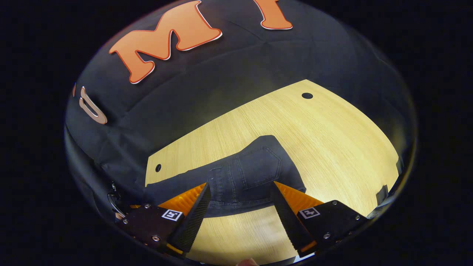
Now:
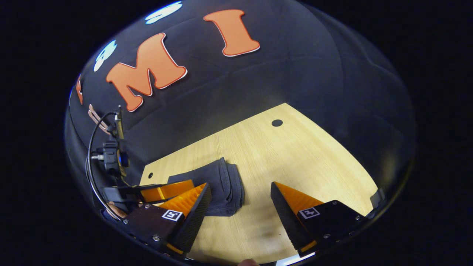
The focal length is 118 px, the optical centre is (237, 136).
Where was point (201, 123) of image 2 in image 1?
[227, 95]
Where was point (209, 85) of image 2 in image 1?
[244, 52]
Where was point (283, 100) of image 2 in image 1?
[304, 77]
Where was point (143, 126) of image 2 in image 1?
[150, 102]
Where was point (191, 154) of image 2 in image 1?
[214, 133]
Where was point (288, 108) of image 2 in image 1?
[311, 84]
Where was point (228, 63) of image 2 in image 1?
[266, 34]
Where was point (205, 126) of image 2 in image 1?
[230, 99]
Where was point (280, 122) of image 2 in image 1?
[310, 95]
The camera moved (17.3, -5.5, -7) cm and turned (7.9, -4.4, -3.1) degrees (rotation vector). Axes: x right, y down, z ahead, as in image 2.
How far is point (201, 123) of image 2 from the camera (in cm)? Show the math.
Same point in image 1: (227, 95)
Lens distortion: too large to triangulate
Depth by eye ≈ 54.9 cm
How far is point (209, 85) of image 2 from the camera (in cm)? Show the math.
Same point in image 1: (244, 52)
Lens distortion: too large to triangulate
Depth by eye ≈ 41.8 cm
